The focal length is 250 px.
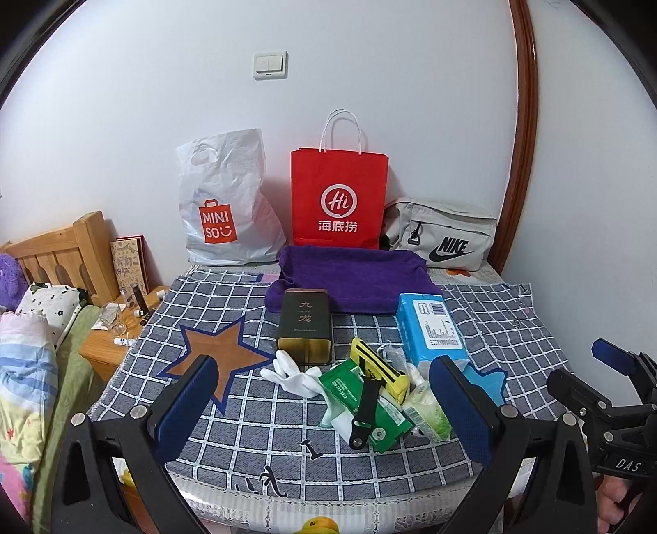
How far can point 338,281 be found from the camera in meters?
0.572

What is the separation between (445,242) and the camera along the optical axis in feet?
2.016

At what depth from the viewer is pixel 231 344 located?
399 mm

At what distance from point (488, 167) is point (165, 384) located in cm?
99.9

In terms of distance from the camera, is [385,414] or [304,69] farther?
[304,69]

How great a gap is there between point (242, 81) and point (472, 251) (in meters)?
0.799

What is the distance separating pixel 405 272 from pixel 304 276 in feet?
0.820

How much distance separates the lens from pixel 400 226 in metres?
0.640

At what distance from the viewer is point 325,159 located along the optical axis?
20.70 inches

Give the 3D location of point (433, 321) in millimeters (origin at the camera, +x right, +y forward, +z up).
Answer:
(182, 392, -61)

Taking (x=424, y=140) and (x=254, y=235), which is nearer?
(x=254, y=235)

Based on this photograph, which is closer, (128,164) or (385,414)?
(385,414)

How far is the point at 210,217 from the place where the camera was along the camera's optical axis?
0.506m

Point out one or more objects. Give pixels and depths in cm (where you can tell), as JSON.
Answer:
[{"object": "nightstand", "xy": [107, 349]}, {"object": "dark tin", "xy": [305, 325], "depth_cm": 36.9}, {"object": "white Miniso bag", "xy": [226, 201], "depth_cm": 48.5}, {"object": "yellow clip", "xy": [380, 366], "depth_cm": 31.1}, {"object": "red paper bag", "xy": [339, 201], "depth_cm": 58.2}, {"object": "grey Nike bag", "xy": [444, 236], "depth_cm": 61.1}]

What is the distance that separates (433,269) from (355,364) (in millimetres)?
451

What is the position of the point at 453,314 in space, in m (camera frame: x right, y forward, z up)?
(0.278, 0.492, -0.062)

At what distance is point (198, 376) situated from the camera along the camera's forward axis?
0.289 ft

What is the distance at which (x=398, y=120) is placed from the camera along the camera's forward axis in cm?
56.9
